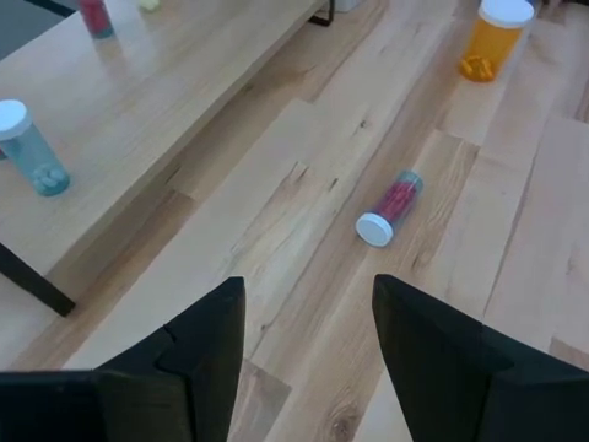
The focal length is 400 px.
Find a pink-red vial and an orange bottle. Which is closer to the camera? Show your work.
Pink-red vial: pixel (382, 220), depth ≈ 28.2 cm
Orange bottle: pixel (496, 34), depth ≈ 36.1 cm
Depths: 28.2 < 36.1
Closer: pink-red vial
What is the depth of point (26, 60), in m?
0.35
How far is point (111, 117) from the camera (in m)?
0.31
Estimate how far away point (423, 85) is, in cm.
39.7
